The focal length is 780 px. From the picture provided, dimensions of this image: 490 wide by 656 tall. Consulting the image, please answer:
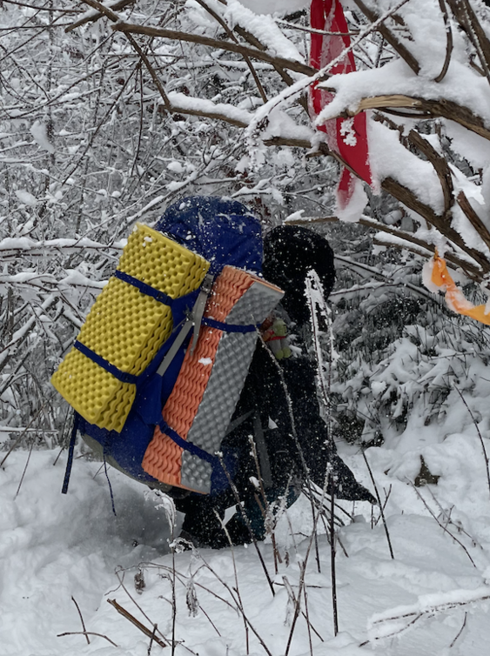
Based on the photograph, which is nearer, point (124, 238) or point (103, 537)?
point (103, 537)

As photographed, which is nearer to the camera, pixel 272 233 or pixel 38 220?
pixel 272 233

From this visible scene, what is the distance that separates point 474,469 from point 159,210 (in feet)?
7.25

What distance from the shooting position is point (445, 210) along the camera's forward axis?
1481mm

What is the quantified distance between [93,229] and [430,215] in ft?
10.1

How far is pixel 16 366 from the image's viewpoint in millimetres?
3362

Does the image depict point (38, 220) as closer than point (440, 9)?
No

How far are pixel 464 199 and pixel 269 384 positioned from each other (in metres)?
1.62

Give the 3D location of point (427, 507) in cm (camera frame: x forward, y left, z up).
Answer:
(300, -66, -65)

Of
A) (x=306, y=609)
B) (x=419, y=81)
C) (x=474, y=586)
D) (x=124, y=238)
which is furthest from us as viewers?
(x=124, y=238)

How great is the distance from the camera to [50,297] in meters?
3.29

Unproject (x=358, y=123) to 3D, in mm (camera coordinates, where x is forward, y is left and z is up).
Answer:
(1390, -201, 365)

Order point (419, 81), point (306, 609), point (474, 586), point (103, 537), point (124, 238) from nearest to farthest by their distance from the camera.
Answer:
1. point (419, 81)
2. point (306, 609)
3. point (474, 586)
4. point (103, 537)
5. point (124, 238)

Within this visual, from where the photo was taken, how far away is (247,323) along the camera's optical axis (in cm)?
260

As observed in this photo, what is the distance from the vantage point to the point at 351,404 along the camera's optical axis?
485cm

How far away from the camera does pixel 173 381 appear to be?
267 cm

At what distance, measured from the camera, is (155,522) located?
320 centimetres

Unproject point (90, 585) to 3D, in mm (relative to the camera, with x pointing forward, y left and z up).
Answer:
(2703, 529, -868)

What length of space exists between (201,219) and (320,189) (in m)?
2.40

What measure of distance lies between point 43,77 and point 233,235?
2.34m

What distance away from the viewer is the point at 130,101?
4391mm

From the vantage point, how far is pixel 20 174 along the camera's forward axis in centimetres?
496

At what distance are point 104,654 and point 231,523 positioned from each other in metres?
0.84
